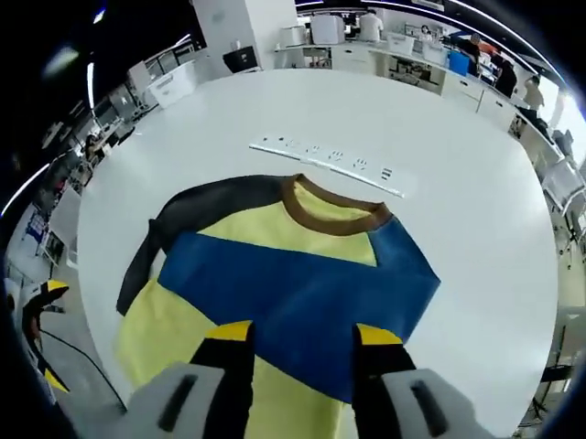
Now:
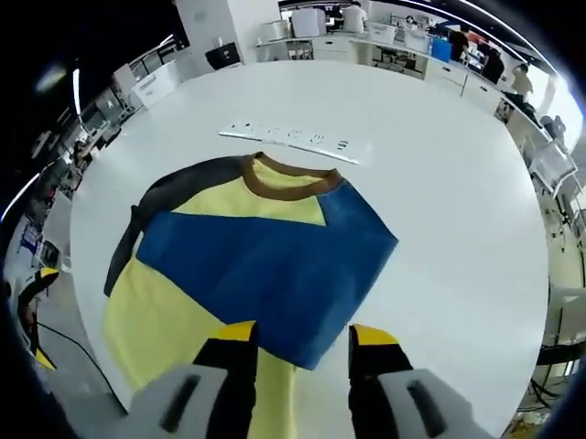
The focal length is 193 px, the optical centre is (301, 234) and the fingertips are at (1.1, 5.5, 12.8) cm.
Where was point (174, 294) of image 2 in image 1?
[203, 326]
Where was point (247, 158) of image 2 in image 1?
[287, 180]
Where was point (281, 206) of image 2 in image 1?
[329, 240]
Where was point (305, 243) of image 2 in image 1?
[355, 285]
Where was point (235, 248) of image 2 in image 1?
[279, 284]
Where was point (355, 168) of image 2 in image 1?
[400, 201]
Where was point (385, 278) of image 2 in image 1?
[427, 319]
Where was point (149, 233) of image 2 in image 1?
[172, 255]
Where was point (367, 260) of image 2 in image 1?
[414, 303]
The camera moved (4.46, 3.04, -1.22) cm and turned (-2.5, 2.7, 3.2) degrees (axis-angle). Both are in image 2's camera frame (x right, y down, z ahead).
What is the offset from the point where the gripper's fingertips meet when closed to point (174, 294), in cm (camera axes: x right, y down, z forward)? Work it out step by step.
Match in image 1: (203, 326)
Lens distortion: too large to triangulate
Depth ≈ 19.3 cm
Right of the camera ≈ -15.7 cm
Down from the camera ≈ 7.4 cm
From the fingertips = (right, down, depth) - fingertips = (-15.7, 7.4, 19.3) - (1.1, 5.5, 12.8) = (-16.8, 1.9, 6.5) cm
Between the fingers? no
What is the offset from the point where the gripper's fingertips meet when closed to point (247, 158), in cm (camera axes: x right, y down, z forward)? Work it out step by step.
Match in image 1: (287, 180)
Lens distortion: too large to triangulate
Depth ≈ 27.4 cm
Right of the camera ≈ -8.3 cm
Down from the camera ≈ -11.8 cm
From the fingertips = (right, down, depth) - fingertips = (-8.3, -11.8, 27.4) - (1.1, 5.5, 12.8) = (-9.4, -17.3, 14.6) cm
Between the fingers? no
